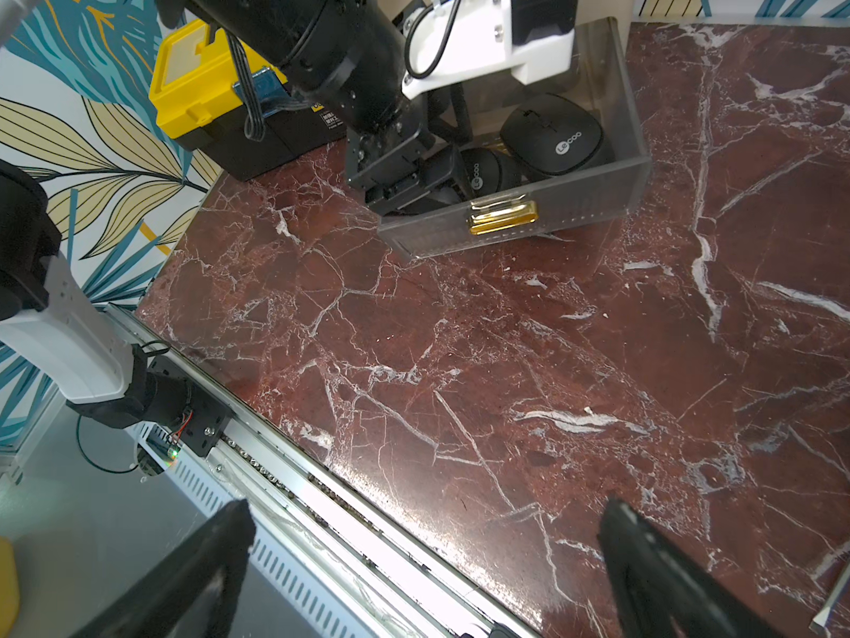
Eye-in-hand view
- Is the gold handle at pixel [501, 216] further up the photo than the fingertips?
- Yes.
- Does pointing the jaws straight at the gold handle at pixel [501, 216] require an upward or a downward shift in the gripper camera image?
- Up.
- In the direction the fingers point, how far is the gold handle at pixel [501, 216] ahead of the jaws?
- 7.8 inches.
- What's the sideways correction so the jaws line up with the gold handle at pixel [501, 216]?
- 2.2 inches to the right.
